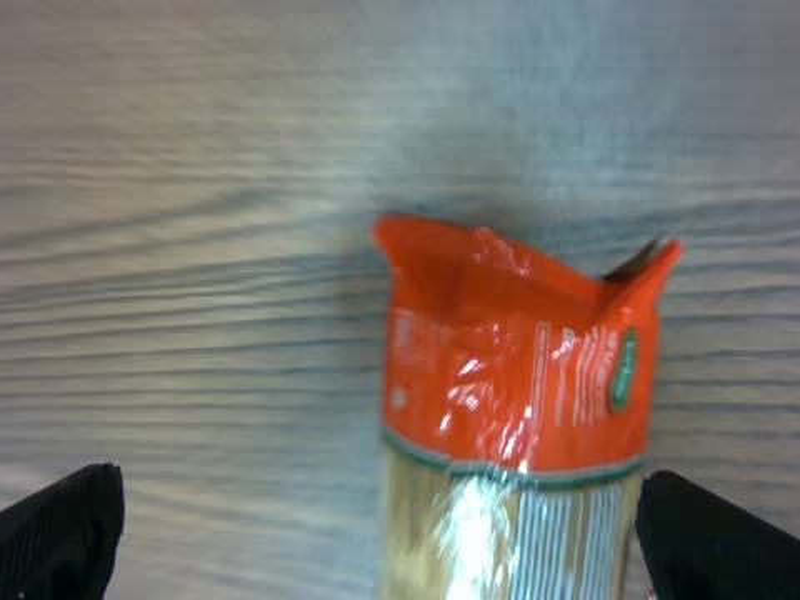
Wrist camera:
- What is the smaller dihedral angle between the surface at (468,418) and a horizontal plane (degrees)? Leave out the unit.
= 12
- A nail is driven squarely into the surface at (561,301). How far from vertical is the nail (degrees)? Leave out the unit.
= 50
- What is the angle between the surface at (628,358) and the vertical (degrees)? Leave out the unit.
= 53
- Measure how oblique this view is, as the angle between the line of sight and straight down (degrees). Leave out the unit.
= 14
